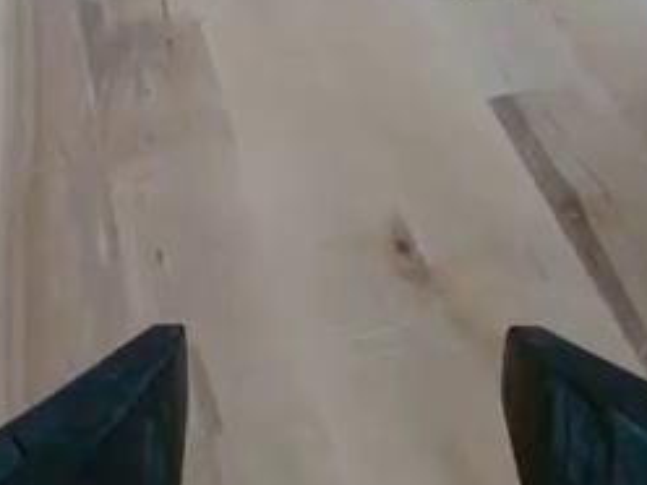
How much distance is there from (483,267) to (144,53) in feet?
0.477

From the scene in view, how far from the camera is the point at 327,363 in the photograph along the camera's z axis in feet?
0.770

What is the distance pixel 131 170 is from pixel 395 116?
0.092 m

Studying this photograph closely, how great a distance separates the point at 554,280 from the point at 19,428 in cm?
20.7

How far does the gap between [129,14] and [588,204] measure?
182mm

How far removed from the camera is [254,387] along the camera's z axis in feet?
0.751

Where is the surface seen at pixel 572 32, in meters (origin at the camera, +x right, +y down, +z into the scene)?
(0.094, -0.080, 0.326)

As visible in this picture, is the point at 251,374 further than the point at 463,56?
No

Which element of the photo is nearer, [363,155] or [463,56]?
[363,155]

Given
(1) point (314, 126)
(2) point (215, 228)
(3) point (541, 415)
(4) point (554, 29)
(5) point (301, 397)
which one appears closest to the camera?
(3) point (541, 415)

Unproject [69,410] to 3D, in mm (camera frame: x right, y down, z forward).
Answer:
(-24, 16, 77)

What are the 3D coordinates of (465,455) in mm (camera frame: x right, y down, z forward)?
(36, 54, 222)

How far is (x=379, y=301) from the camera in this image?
248mm

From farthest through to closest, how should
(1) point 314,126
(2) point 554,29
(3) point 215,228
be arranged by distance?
(2) point 554,29 > (1) point 314,126 > (3) point 215,228

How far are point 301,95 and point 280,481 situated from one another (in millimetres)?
139

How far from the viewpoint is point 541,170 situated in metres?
0.282

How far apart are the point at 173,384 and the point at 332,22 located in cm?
25.2

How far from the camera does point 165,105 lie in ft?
0.953

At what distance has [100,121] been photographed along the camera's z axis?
0.284 meters

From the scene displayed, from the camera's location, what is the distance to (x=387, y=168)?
0.279 meters

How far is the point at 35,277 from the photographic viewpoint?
0.244 meters

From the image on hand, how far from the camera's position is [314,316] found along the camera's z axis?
0.797 feet

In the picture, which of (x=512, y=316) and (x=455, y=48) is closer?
(x=512, y=316)
